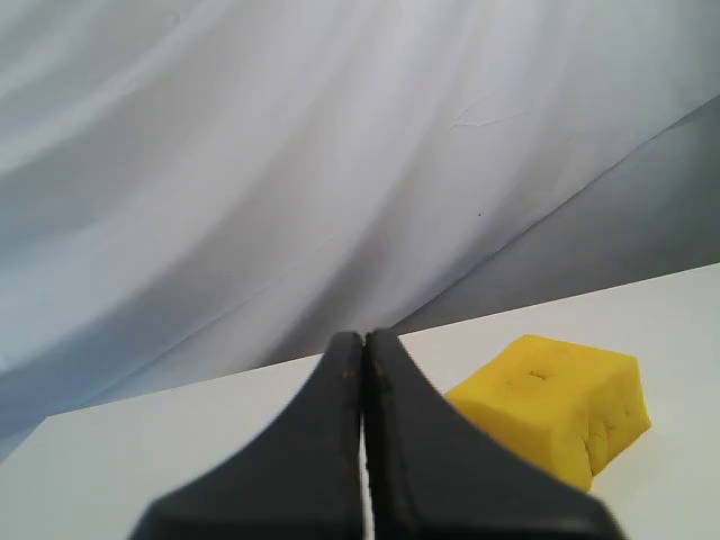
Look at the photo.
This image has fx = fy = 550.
(1) the point at (24, 122) or the point at (194, 329) nearer to camera
Solution: the point at (24, 122)
(2) The point at (591, 411) closer than the point at (64, 330)?
Solution: yes
(3) quick q: the point at (664, 123) under 1000 mm from the cam?
Solution: yes
(4) What's the camera depth reading for the point at (375, 244)?
Solution: about 710 mm
(5) Guess how far the point at (305, 173) is from the lens.
Solution: about 670 mm
(6) Can you measure the point at (24, 122) to the point at (64, 330)?
Solution: about 253 mm
